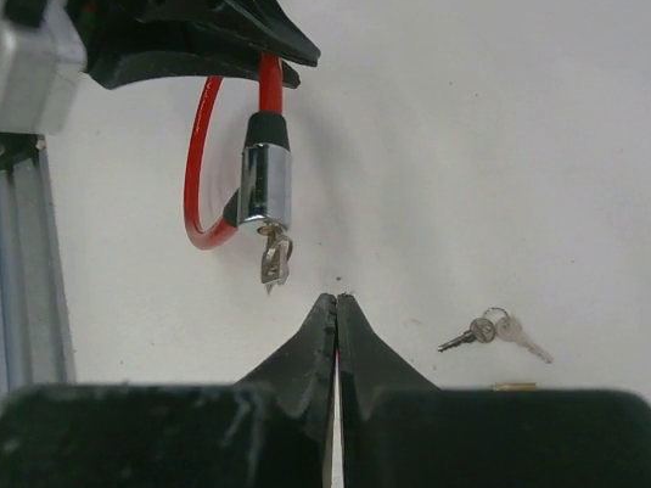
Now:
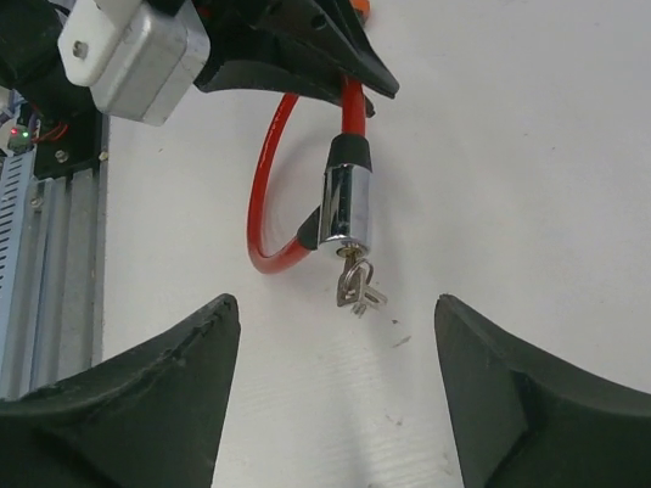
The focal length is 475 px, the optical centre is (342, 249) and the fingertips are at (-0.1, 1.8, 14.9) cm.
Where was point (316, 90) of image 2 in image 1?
[232, 69]
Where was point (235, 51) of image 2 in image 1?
[132, 45]
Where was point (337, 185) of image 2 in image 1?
[253, 166]
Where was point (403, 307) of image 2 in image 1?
[346, 263]
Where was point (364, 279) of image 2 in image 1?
[284, 255]
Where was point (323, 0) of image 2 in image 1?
out of view
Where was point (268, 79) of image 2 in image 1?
[178, 65]
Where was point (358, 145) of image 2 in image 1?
[274, 123]
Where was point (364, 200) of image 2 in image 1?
[281, 178]
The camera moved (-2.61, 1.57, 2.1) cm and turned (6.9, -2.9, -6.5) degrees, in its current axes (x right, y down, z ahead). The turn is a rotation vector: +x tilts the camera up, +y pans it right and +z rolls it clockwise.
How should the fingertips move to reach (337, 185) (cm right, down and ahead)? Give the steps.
Same point in image 1: (253, 166)
Lens distortion: small
Corrected for the turn = (253, 166) rotated by (-6.9, 2.9, 6.5) degrees = (285, 216)
Parallax in x = 285 - 337 = -52 px
Pixels from centre = 285 - 342 = -57 px
Depth = (focal length * move right - pixels from centre * move ahead) / parallax = (475 * (-2.61) - (-57) * 2.1) / (-52) = (-1239.75 - (-119.7)) / (-52) = -1120.05 / (-52) = 21.5 cm
Right of the camera = (x - centre x) * depth / focal length = (337 - 342) * 21.5 / 475 = -0.2 cm
Down from the camera = (y - centre y) * depth / focal length = (185 - 249) * 21.5 / 475 = -2.9 cm
Offset = (right, down, depth) - fingertips = (-0.2, -2.9, 21.5) - (-0.1, 1.8, 14.9) = (-0.1, -4.7, 6.6) cm
If I closed now, would that point be between the fingertips? no
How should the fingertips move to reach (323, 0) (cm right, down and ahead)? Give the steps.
Same point in image 1: out of view, so can't triangulate
Depth ≈ 25.2 cm
Right of the camera = (x - centre x) * depth / focal length = (323 - 342) * 25.2 / 475 = -1.0 cm
Down from the camera = (y - centre y) * depth / focal length = (0 - 249) * 25.2 / 475 = -13.2 cm
Offset = (right, down, depth) - fingertips = (-1.0, -13.2, 25.2) - (-0.1, 1.8, 14.9) = (-0.9, -15.0, 10.3) cm
If I closed now, would that point be between the fingertips? no
